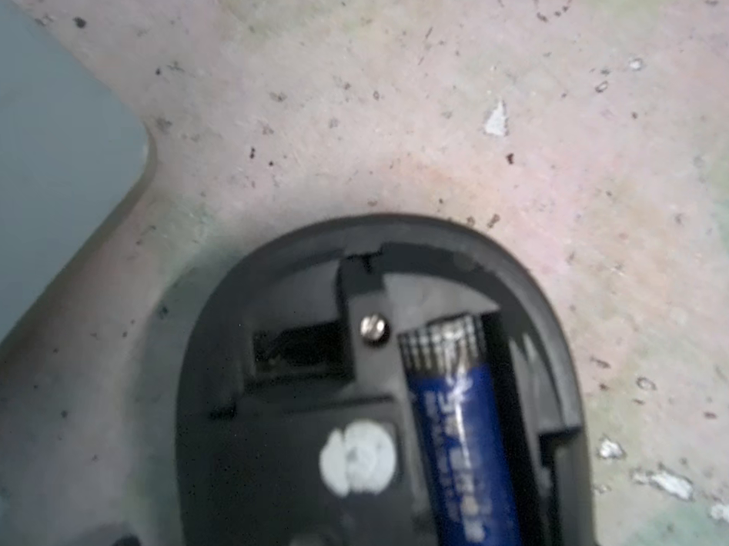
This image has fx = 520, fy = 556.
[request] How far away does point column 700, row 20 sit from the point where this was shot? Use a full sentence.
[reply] Point column 700, row 20 lies at roughly 10.7 cm from the camera.
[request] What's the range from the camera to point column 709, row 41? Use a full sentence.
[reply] The distance between the lens and point column 709, row 41 is 10.7 cm.
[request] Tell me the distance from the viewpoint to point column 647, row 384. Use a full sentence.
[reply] The scene depth at point column 647, row 384 is 10.0 cm.
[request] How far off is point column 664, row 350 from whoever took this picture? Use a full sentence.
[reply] The depth of point column 664, row 350 is 10.0 cm.
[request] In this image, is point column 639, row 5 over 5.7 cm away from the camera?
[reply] yes
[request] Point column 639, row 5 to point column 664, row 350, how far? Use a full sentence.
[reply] The direct distance between point column 639, row 5 and point column 664, row 350 works out to 6.6 cm.
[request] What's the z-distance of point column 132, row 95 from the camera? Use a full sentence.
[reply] From the lens, point column 132, row 95 is about 10.2 cm away.
